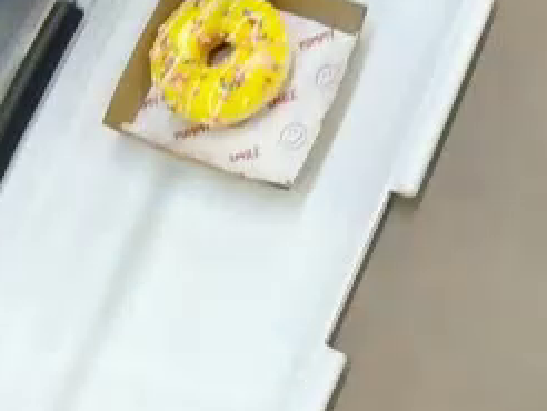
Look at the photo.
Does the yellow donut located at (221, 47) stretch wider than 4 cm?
Yes.
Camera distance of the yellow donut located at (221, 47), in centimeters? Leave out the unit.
53
